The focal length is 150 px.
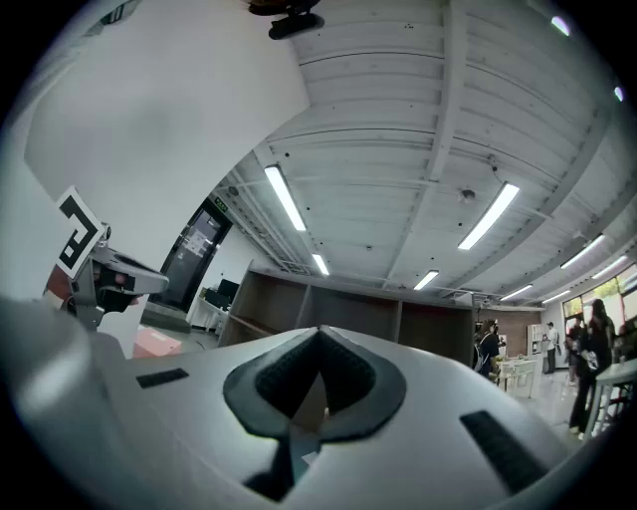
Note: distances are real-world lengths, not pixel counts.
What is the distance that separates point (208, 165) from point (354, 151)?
5.242ft

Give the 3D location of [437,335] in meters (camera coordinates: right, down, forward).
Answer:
(0.437, 0.308, 0.438)

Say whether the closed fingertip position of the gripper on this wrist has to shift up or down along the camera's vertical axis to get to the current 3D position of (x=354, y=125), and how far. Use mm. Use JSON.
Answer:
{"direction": "up", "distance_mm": 1407}

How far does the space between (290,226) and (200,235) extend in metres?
2.092

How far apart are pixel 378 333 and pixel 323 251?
11.293ft

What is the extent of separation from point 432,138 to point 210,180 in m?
1.956

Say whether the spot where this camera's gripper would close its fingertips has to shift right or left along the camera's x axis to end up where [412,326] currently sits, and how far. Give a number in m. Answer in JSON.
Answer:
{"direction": "right", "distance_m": 0.353}

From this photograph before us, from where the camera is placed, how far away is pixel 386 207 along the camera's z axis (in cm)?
216.3

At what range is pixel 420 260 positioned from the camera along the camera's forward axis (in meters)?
3.031

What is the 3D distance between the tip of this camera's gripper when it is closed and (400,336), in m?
0.545

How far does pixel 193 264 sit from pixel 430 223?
4.735 metres

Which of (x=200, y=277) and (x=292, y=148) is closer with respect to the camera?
(x=292, y=148)

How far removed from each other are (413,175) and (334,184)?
42.34 inches

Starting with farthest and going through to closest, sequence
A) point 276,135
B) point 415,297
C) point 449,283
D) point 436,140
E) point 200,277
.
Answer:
point 449,283 → point 200,277 → point 276,135 → point 436,140 → point 415,297

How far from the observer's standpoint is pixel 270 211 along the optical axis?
309.2 cm

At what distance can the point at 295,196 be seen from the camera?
2.519 meters

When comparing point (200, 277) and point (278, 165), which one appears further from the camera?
point (200, 277)

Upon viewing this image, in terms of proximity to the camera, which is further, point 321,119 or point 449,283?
point 449,283

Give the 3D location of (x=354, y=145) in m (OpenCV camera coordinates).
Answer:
(0.390, -1.233, 1.493)

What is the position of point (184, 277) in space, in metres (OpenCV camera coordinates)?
(-2.947, 0.525, 2.573)

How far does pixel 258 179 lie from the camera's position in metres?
2.319

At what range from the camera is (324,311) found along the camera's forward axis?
0.605 metres

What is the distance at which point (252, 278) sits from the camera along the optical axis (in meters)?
0.669

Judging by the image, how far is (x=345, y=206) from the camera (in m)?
2.397

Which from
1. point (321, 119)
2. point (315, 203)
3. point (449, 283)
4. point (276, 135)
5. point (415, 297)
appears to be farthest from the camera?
point (449, 283)

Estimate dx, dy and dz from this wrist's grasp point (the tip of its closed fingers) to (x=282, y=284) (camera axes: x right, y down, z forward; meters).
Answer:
(-0.177, 0.096, 0.588)

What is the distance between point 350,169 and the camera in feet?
5.855
